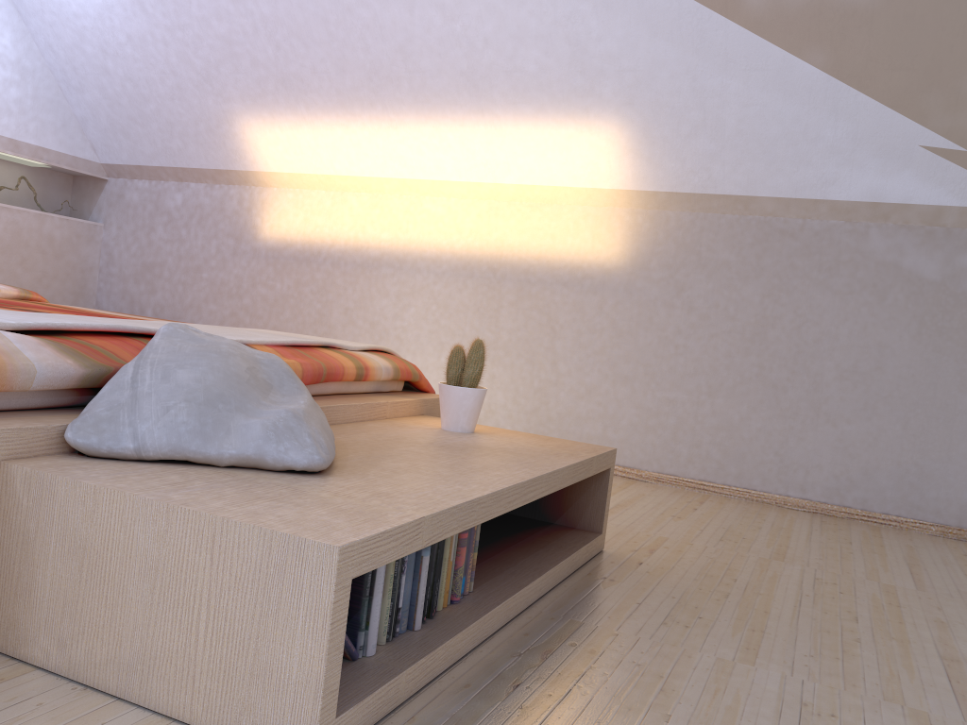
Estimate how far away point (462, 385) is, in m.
2.360
